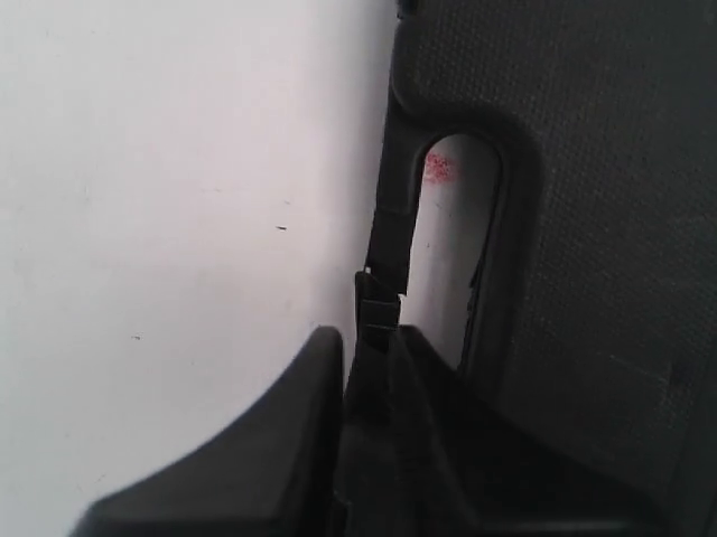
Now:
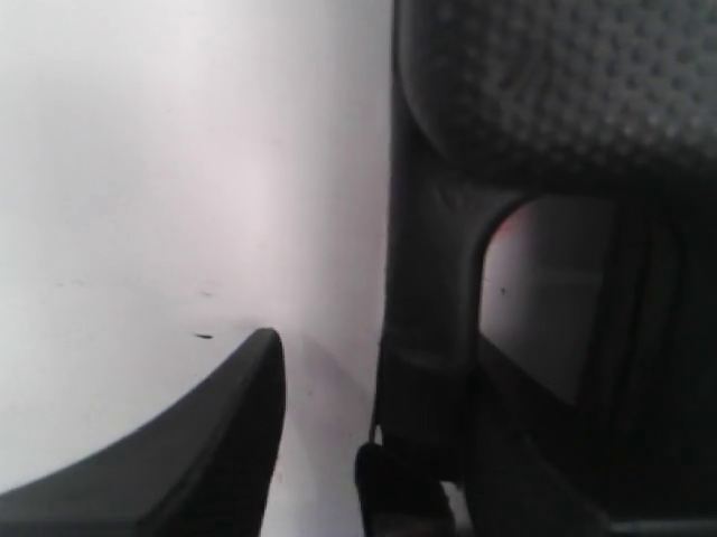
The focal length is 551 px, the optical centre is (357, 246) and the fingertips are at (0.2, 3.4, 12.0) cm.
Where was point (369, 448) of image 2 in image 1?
[362, 273]
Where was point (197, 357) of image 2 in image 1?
[276, 241]
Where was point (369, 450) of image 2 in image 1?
[362, 273]
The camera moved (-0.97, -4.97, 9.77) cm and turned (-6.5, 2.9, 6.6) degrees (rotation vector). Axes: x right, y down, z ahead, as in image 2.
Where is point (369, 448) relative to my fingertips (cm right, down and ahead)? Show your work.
Match in image 1: (362, 273)
Lens distortion: small
Without the rotation = (362, 273) rotated by (6.5, -2.9, -6.6) degrees = (334, 211)
Disparity in y = 211 - 448 = -237 px
Pixels from centre = 211 - 246 = -35 px
Depth = (focal length * move down - pixels from centre * move ahead) / disparity = (551 * (-4.97) - (-35) * 9.77) / (-237) = (-2738.47 - (-341.95)) / (-237) = -2396.52 / (-237) = 10.1 cm
Right of the camera = (x - centre x) * depth / focal length = (369 - 357) * 10.1 / 551 = 0.2 cm
Down from the camera = (y - centre y) * depth / focal length = (448 - 246) * 10.1 / 551 = 3.7 cm
From the fingertips = (right, down, depth) - fingertips = (0.2, 3.7, 10.1) - (0.2, 3.4, 12.0) = (0.0, 0.3, -1.9) cm
Between the fingers? yes
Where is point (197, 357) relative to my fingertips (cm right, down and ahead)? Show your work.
Match in image 1: (276, 241)
Lens distortion: small
Without the rotation = (276, 241) rotated by (6.5, -2.9, -6.6) degrees = (243, 189)
Disparity in y = 189 - 357 = -168 px
Pixels from centre = 189 - 246 = -57 px
Depth = (focal length * move down - pixels from centre * move ahead) / disparity = (551 * (-4.97) - (-57) * 9.77) / (-168) = (-2738.47 - (-556.89)) / (-168) = -2181.58 / (-168) = 13.0 cm
Right of the camera = (x - centre x) * depth / focal length = (197 - 357) * 13.0 / 551 = -3.8 cm
Down from the camera = (y - centre y) * depth / focal length = (357 - 246) * 13.0 / 551 = 2.6 cm
From the fingertips = (right, down, depth) - fingertips = (-3.8, 2.6, 13.0) - (0.2, 3.4, 12.0) = (-4.0, -0.8, 1.0) cm
Between the fingers? maybe
